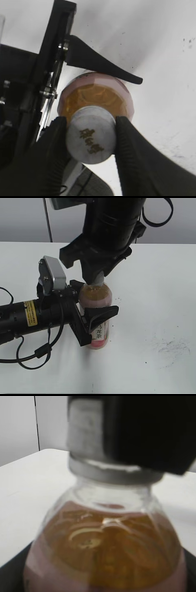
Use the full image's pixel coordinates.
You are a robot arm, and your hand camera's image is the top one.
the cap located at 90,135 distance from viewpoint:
105 mm
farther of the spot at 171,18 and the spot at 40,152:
the spot at 171,18
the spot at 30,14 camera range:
298 mm
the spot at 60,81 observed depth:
320 mm
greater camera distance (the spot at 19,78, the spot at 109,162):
the spot at 109,162
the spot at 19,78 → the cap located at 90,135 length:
69 mm
